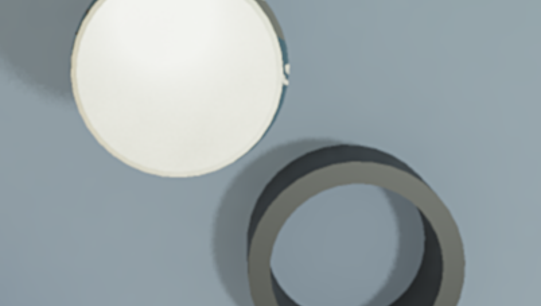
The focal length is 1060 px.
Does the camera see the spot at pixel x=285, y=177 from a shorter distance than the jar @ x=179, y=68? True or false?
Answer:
false
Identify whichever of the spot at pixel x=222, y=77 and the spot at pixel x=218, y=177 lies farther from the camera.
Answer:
The spot at pixel x=218, y=177 is further away.
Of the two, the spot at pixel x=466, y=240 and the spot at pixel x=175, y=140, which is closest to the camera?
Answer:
The spot at pixel x=175, y=140 sits closer.
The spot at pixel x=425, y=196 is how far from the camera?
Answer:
I'd say 459 mm.
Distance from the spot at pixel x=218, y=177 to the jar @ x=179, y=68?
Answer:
Somewhere around 164 mm.
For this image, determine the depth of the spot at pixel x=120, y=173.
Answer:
Maybe 502 mm.
